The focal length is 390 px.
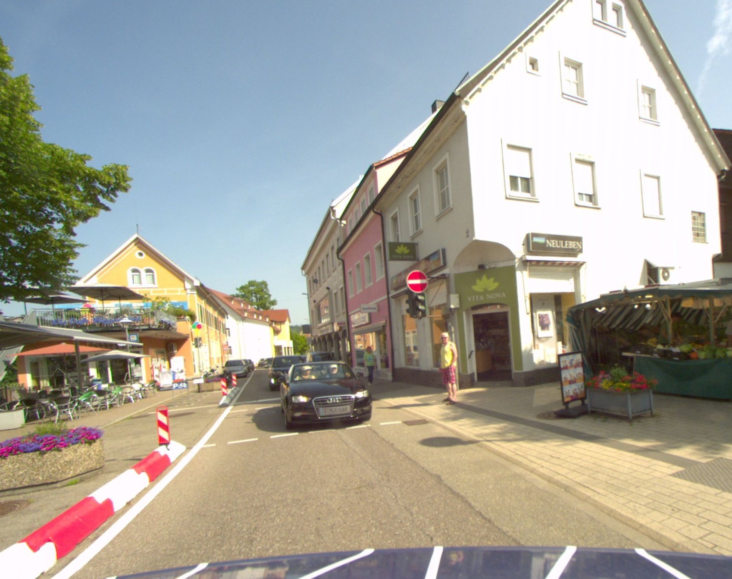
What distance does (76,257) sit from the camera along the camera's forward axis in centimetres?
1697

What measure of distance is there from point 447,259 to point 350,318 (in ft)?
49.9

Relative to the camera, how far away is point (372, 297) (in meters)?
20.0

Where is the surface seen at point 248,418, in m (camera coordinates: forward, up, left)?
(11.10, -3.55, 3.11)

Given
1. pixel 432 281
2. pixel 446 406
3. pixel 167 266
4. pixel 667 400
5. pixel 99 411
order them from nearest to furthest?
pixel 667 400, pixel 446 406, pixel 432 281, pixel 99 411, pixel 167 266

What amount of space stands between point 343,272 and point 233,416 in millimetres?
15469

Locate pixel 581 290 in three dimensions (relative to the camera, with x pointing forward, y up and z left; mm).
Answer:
(10996, 42, -6535)

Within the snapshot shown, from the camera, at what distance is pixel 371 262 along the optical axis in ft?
65.5

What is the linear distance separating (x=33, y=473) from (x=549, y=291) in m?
11.1

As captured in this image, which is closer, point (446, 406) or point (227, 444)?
point (227, 444)

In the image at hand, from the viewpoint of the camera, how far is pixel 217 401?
16.6m

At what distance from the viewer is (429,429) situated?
303 inches

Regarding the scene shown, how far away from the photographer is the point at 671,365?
665cm

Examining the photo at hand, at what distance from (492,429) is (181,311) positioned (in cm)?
3093

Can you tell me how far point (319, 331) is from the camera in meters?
40.5

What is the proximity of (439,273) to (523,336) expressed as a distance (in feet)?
10.8

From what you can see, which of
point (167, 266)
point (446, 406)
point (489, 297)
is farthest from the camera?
point (167, 266)

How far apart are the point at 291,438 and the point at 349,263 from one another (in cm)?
1768

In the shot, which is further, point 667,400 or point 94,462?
point 667,400

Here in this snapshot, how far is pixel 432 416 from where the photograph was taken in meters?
8.83

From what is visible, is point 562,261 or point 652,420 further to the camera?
point 562,261

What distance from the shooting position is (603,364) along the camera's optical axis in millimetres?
10586

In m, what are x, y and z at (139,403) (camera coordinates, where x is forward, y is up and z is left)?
(19.58, -5.31, 10.05)
